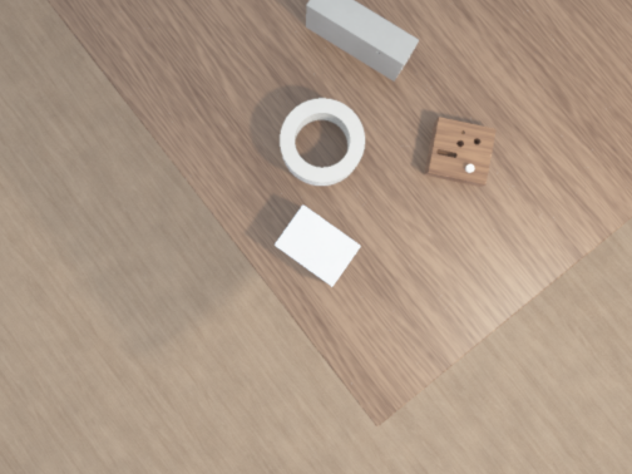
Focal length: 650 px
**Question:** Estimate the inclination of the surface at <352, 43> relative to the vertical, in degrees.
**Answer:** 0

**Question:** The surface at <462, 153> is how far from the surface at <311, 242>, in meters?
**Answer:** 0.242

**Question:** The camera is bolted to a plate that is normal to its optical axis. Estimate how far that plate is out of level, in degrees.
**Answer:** 2

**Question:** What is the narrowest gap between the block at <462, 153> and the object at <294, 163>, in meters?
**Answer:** 0.094

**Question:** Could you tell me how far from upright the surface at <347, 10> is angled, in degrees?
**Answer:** 90

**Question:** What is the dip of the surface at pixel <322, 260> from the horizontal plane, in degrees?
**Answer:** 0

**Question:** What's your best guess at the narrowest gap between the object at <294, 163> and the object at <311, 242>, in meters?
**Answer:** 0.035

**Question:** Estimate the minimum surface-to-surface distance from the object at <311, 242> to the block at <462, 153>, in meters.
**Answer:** 0.139

